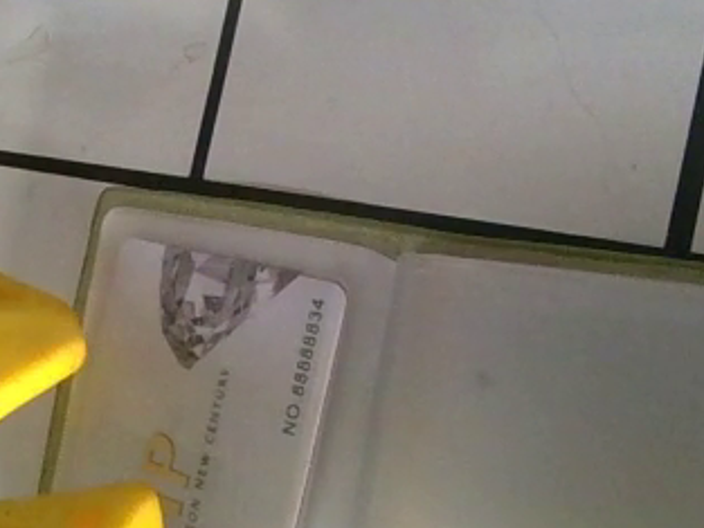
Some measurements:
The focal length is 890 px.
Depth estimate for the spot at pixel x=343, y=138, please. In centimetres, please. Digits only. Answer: 17.4
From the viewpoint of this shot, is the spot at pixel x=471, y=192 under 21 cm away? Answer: Yes.
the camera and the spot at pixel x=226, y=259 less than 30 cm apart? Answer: Yes.
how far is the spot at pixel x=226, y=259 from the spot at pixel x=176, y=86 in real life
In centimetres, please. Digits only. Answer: 4.8
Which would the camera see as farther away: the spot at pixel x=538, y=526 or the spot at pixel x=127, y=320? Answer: spot at pixel x=127, y=320
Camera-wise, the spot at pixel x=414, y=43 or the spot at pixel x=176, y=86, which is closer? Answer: spot at pixel x=414, y=43
